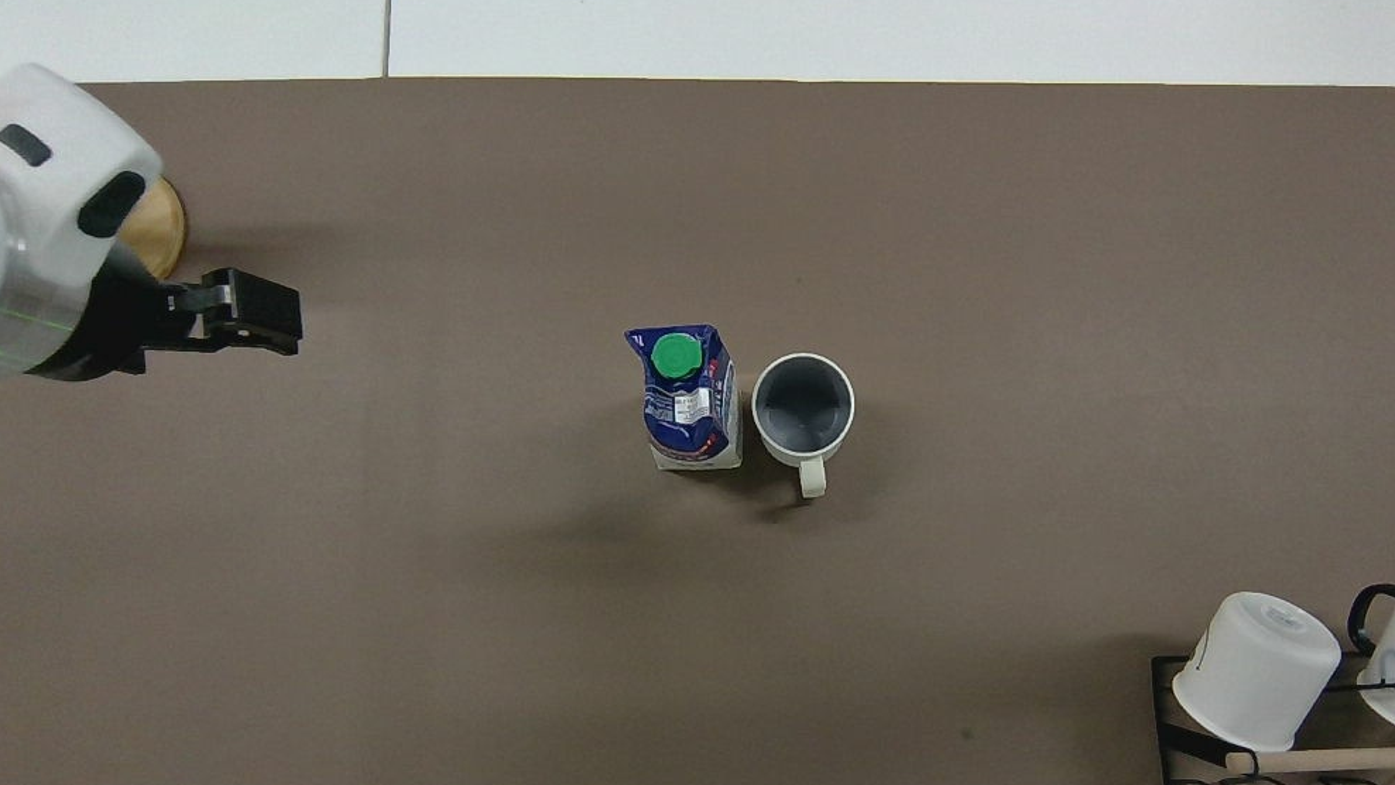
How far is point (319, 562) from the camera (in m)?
0.84
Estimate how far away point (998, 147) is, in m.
0.89
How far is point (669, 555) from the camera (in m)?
0.85
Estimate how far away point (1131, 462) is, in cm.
85.7
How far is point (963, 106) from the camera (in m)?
0.89
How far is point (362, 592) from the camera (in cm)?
84.2
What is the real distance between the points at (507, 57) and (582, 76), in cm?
7.3
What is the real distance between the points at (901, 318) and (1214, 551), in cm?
34.4
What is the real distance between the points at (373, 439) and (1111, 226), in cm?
69.0
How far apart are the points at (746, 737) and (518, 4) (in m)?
0.71
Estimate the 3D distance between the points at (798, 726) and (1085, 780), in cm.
25.0
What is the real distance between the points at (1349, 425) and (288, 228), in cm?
96.9
